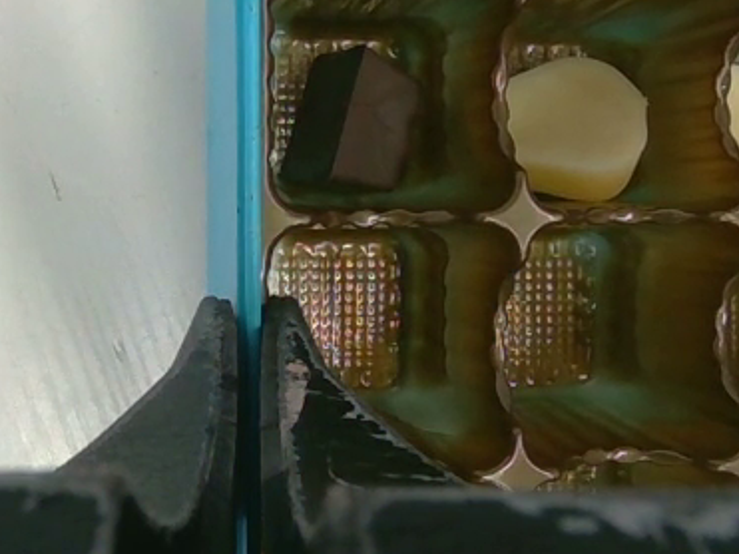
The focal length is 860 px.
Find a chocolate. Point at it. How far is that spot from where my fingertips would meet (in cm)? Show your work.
Where the fingertips would meet: pixel (255, 315), depth ≈ 14.9 cm
Chocolate: pixel (349, 144), depth ≈ 17.6 cm
Ahead = object depth − fingertip depth = 17.6 − 14.9 = 2.7 cm
Right of the fingertips ≈ 1.9 cm
Down from the fingertips ≈ -3.2 cm
Distance = √(ahead² + right² + down²) = √(2.7² + 1.9² + (-3.2)²) = 4.6 cm
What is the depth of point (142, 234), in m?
0.215
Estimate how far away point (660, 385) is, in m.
0.192
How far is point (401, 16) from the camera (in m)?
0.191
